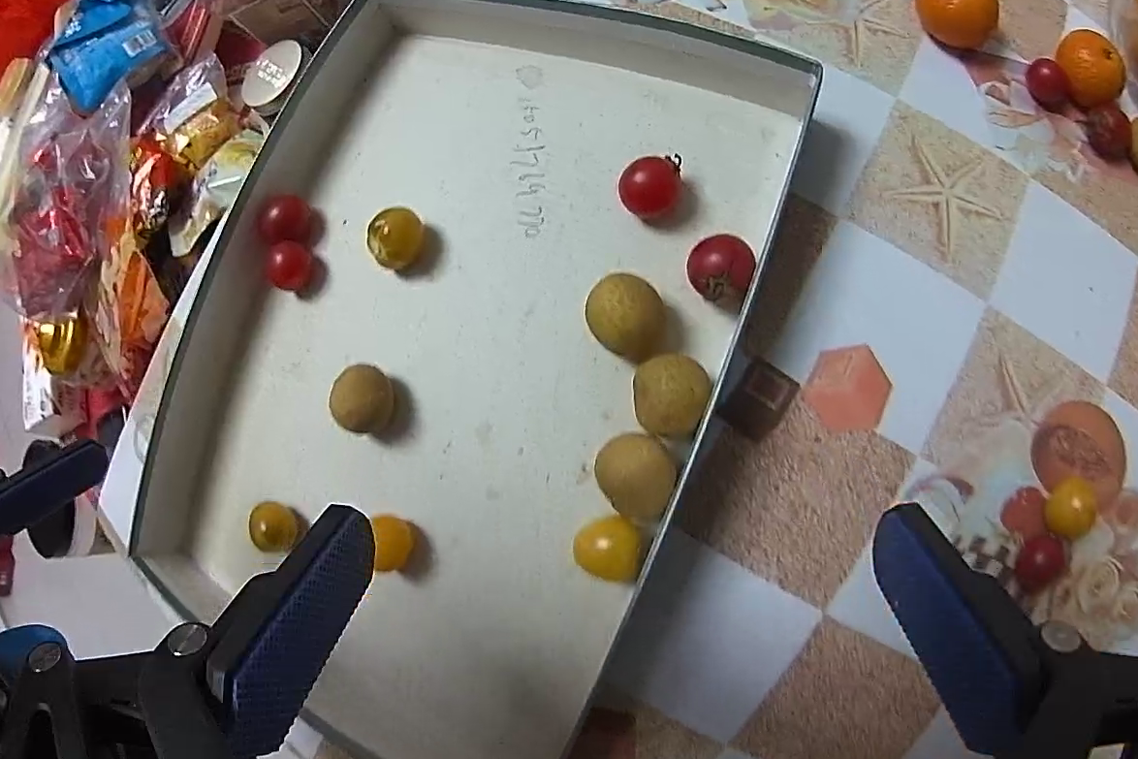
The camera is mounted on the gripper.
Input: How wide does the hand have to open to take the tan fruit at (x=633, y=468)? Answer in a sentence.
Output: To grasp the tan fruit at (x=633, y=468), the gripper must open about 2.4cm.
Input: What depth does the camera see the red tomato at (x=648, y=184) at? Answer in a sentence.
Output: By my estimate, the red tomato at (x=648, y=184) is 20.1cm from the camera.
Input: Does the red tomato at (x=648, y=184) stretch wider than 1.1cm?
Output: yes
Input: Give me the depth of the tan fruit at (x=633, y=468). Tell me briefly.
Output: The depth of the tan fruit at (x=633, y=468) is 18.1cm.
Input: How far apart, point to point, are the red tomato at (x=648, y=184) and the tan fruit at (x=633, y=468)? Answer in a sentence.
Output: The red tomato at (x=648, y=184) and the tan fruit at (x=633, y=468) are 9.5cm apart.
